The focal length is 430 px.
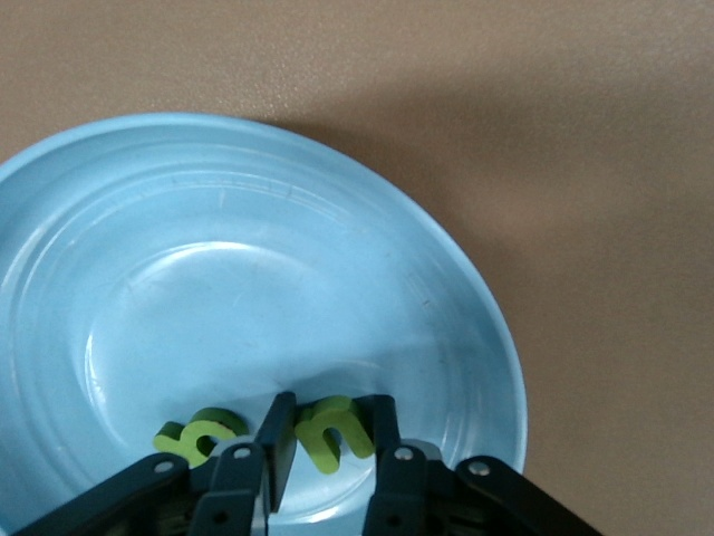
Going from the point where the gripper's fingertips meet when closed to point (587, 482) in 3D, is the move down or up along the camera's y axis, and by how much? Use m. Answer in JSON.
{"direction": "down", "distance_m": 0.018}

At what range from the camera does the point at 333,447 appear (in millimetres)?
155

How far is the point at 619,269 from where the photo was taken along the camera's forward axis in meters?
0.139

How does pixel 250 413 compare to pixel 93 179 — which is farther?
pixel 250 413

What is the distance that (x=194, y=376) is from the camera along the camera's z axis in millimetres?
159

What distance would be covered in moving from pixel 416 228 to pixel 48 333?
140 mm

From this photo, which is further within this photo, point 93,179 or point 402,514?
point 93,179

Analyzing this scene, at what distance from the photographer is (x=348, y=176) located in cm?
11.5

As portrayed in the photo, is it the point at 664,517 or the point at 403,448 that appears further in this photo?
the point at 664,517

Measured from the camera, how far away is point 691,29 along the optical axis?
11.8 cm

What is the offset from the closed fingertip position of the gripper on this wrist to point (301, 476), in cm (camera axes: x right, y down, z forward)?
(-1.3, 1.7, 0.4)

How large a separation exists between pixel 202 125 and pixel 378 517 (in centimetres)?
10.1

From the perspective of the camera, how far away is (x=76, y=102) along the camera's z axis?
0.137 m

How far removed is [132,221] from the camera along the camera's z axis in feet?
0.465

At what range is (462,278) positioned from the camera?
0.389 ft

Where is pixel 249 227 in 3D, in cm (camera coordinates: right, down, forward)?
(-3.6, -1.5, 14.0)

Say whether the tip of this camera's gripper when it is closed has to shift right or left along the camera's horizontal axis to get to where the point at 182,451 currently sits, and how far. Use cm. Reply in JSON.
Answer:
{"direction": "left", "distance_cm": 5.6}

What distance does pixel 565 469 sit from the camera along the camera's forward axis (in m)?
0.163

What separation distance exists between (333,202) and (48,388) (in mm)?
132

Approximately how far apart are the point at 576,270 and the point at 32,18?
0.612 feet

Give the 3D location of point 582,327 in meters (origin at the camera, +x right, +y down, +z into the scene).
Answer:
(0.075, 0.019, 0.146)

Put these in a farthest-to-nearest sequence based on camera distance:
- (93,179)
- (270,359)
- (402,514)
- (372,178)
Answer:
(270,359)
(93,179)
(372,178)
(402,514)

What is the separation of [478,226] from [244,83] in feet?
0.279

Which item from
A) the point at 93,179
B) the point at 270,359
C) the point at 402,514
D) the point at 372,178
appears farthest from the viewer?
the point at 270,359

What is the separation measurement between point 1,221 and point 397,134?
124 millimetres

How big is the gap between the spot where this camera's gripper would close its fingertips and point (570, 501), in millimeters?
97

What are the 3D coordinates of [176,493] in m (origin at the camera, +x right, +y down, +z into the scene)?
(-0.046, 0.055, 0.106)
